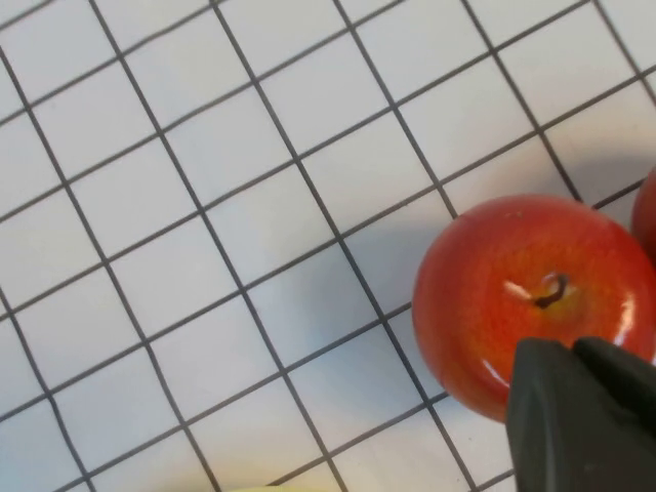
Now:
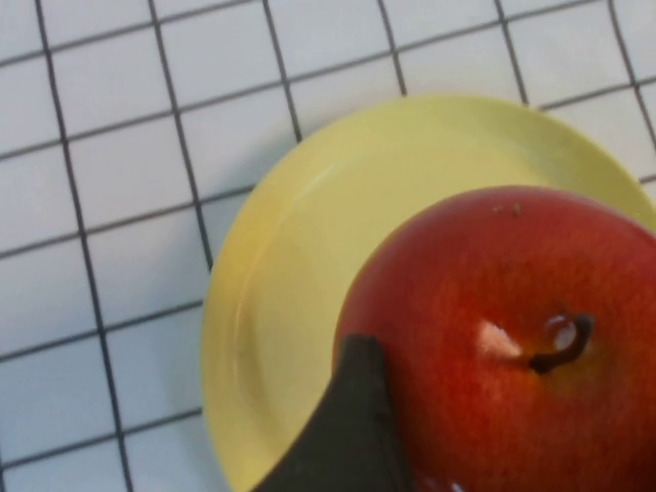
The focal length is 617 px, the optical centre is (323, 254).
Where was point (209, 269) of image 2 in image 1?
out of view
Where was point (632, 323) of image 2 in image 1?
moved
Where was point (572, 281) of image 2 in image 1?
moved
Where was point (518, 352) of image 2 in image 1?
moved
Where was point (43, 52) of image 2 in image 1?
out of view
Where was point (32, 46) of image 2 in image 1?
out of view
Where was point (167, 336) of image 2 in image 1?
out of view
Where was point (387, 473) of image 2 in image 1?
on the gripper
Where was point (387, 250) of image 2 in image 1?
moved
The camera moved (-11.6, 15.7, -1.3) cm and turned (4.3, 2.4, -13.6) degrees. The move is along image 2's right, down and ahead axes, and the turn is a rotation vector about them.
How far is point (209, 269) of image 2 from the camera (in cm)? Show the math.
Match in image 1: out of view, so can't triangulate
Depth ≈ 26.1 cm
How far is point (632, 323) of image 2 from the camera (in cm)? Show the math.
Match in image 1: it moved, so can't triangulate
Depth ≈ 9.3 cm
